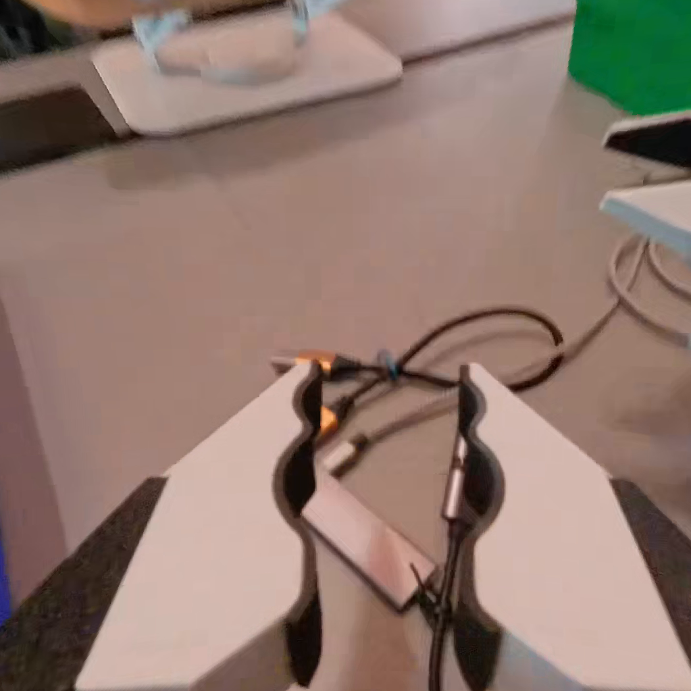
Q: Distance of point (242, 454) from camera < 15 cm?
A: yes
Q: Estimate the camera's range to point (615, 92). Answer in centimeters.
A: 43.9 cm
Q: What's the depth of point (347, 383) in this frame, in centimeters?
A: 26.2 cm
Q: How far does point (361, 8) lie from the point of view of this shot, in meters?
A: 0.598 m
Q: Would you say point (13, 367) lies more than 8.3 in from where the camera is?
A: yes
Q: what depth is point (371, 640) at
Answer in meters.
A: 0.179 m
